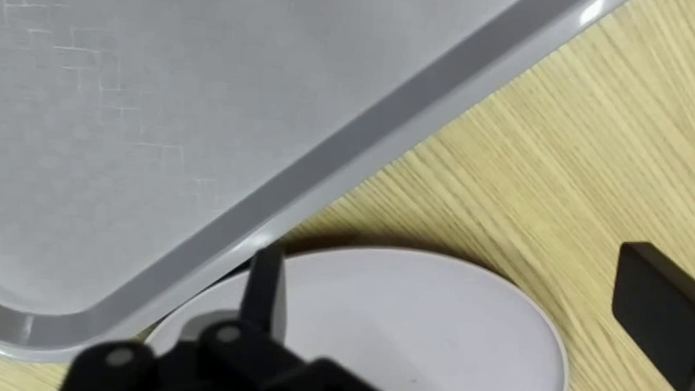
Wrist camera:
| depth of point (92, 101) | 10.1 inches. |
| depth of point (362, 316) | 13.4 inches. |
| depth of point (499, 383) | 15.2 inches. |
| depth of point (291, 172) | 11.1 inches. |
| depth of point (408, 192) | 11.9 inches. |
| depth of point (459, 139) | 11.3 inches. |
